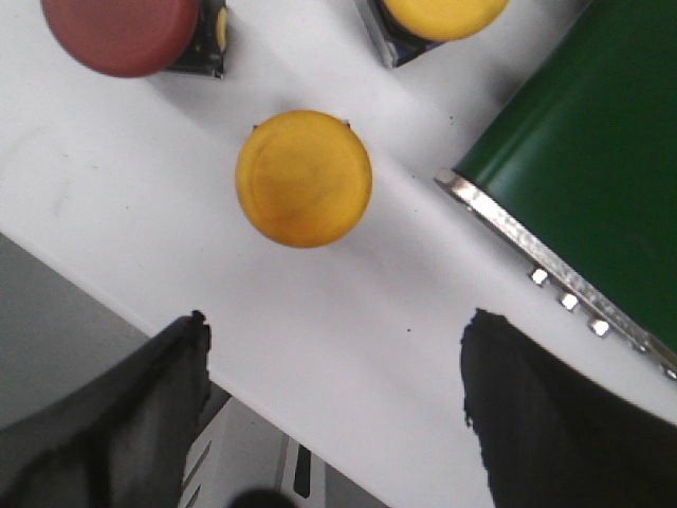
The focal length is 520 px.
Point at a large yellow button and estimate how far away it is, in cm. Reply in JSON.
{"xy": [304, 166], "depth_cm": 14.2}
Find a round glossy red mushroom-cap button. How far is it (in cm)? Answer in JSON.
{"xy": [121, 37], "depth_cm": 13.2}
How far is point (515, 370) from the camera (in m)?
0.096
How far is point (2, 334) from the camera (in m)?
1.009
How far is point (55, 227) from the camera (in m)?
0.213
